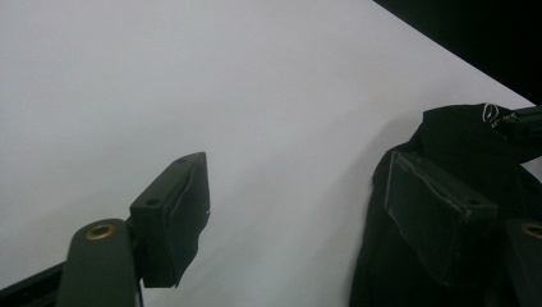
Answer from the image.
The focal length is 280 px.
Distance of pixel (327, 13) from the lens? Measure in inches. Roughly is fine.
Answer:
17 in
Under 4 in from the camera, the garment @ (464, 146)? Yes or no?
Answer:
No
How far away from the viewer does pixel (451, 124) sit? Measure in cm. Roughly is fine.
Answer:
24 cm
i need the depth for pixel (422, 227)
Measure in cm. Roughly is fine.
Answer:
8 cm
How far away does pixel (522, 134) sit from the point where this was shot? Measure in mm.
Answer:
262 mm
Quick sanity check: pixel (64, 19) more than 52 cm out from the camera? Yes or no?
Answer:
No
